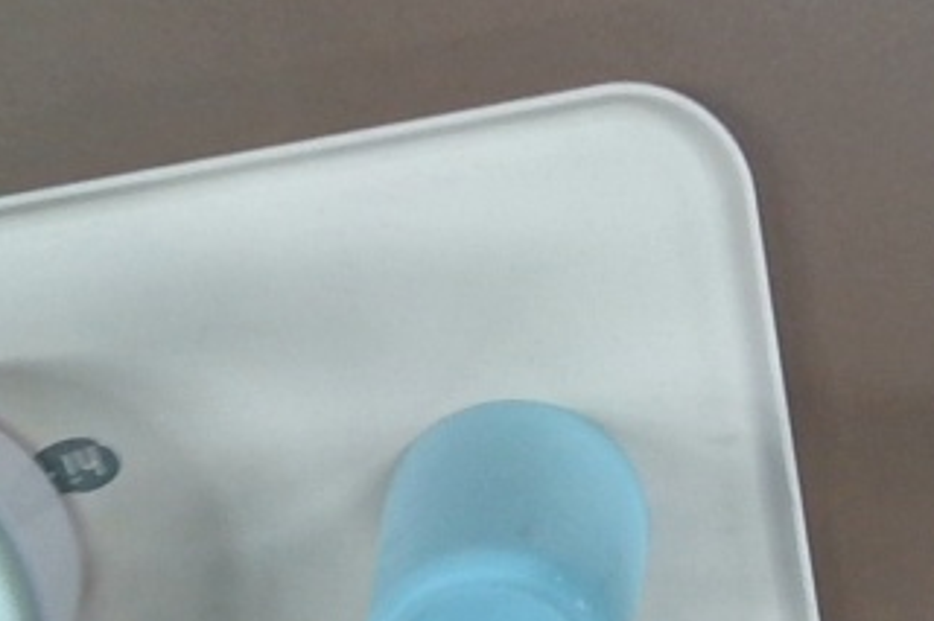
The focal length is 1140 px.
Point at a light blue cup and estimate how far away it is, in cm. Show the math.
Location: (515, 514)
Opposite edges: (377, 573), (634, 611)
Apparent size = √((634 − 377)² + (611 − 573)²) = 260 px
Actual size ≈ 5.9 cm
Depth = focal length × actual size / apparent size = 1140 × 5.9 / 260 = 25.9 cm
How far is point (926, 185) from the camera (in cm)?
30.4
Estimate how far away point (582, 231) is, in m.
0.305
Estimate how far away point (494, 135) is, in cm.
30.0
